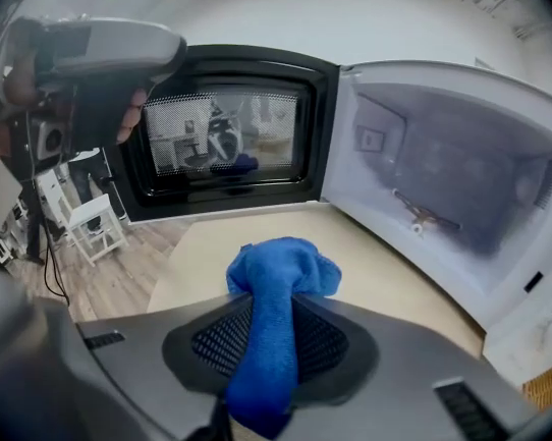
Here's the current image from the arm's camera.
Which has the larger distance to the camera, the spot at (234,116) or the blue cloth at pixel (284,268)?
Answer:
The spot at (234,116).
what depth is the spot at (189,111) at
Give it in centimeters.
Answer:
16.2 cm.
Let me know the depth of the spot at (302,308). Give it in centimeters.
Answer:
8.9 cm.
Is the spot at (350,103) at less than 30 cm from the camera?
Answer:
Yes.
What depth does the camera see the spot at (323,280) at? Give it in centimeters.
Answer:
12.1 cm.
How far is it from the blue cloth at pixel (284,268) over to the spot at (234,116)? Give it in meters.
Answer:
0.205 m.
